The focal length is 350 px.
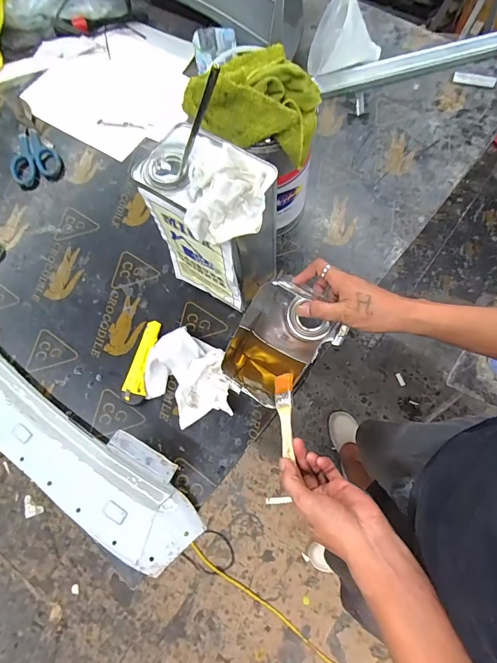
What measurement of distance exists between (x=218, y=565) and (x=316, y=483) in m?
1.02

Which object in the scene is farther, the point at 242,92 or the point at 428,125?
the point at 428,125

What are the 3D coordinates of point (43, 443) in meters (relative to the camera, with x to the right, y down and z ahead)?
(-0.319, 0.174, 0.546)

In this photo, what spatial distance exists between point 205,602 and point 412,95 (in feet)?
5.17

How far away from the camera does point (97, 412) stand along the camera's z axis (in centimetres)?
57.3

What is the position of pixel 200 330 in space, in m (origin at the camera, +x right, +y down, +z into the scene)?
(-0.083, -0.002, 0.613)

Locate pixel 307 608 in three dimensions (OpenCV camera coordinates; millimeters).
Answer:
(197, 932, 1180)

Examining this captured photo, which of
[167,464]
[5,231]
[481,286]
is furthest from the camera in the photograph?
[481,286]

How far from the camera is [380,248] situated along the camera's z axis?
2.118ft

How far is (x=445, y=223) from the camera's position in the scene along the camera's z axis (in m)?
1.61

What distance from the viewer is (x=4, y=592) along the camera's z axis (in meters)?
1.24

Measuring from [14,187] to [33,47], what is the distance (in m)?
0.45

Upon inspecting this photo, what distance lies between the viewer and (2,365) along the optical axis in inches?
23.51

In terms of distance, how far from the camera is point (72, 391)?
590mm

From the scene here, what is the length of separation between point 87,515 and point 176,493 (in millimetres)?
133

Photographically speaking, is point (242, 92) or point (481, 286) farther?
point (481, 286)

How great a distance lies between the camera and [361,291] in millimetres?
421

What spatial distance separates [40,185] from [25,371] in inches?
16.15

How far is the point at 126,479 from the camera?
519 millimetres

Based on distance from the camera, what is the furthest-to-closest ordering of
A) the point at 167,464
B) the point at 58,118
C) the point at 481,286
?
the point at 481,286, the point at 58,118, the point at 167,464

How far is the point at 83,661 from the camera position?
114.7 cm

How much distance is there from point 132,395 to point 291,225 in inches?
16.46
